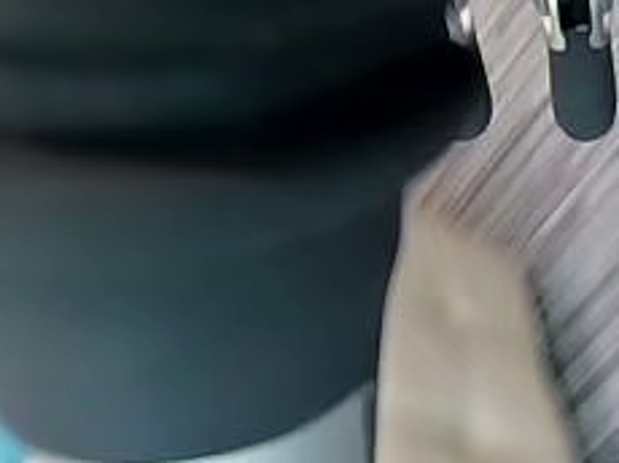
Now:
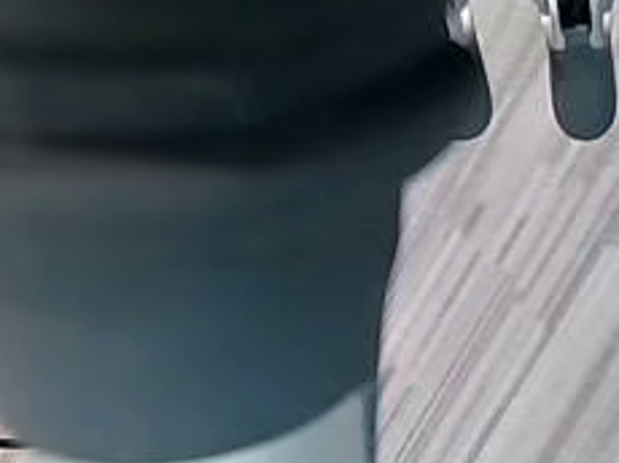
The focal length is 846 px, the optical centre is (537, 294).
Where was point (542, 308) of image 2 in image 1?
out of view
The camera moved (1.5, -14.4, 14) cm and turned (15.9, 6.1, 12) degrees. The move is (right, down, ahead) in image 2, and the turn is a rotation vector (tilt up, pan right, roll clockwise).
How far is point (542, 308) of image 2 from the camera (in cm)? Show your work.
In image 1: out of view, so can't triangulate
Depth ≈ 114.7 cm
